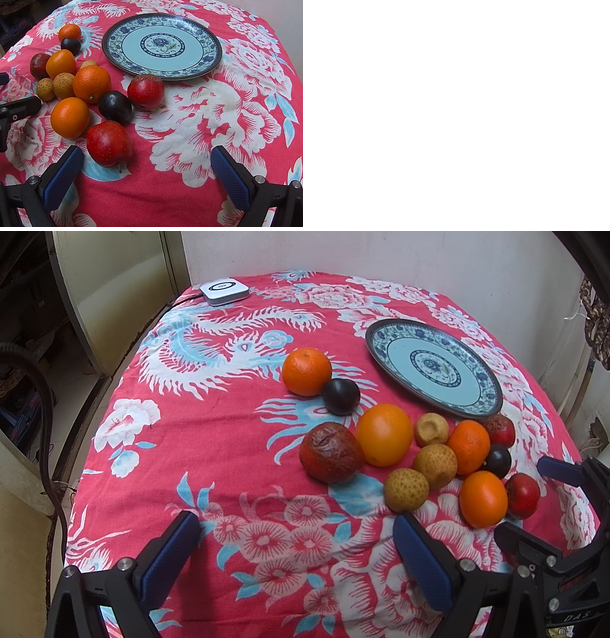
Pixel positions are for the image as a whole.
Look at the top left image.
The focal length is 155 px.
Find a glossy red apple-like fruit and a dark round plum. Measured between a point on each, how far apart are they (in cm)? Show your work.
Glossy red apple-like fruit: pixel (109, 144), depth ≈ 8.9 cm
Dark round plum: pixel (115, 107), depth ≈ 11.2 cm
Difference across the image ≈ 2.1 cm
Depth difference = 11.2 - 8.9 = 2.3 cm
Total distance = √(difference across the image² + depth difference²) = √(2.1² + 2.3²) = 3.1 cm
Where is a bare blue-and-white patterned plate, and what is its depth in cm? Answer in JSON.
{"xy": [162, 45], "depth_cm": 18.5}
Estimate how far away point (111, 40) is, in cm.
18.2
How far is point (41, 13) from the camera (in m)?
1.541
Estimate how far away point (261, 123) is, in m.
0.126
